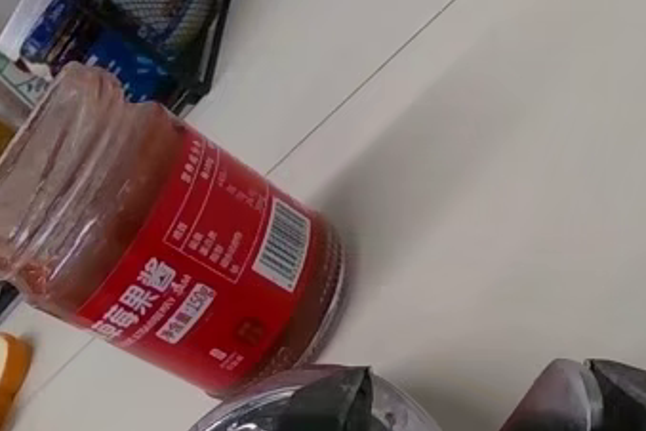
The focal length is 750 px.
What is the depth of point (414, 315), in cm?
17.2
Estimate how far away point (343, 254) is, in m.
0.209
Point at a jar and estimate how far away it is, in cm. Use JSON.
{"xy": [126, 225], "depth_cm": 17.1}
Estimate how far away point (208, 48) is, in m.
0.461
